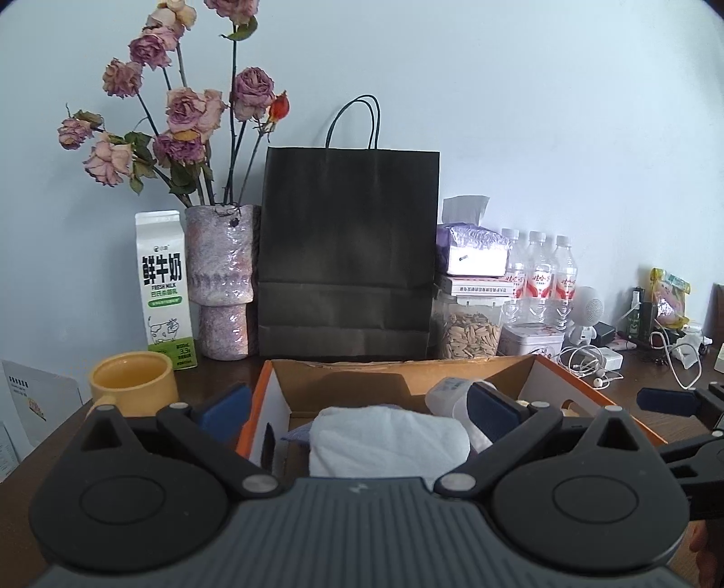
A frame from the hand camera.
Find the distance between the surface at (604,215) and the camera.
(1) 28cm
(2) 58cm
2
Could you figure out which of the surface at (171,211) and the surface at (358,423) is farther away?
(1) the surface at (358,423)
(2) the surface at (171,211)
2
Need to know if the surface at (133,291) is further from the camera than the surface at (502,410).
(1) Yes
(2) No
1
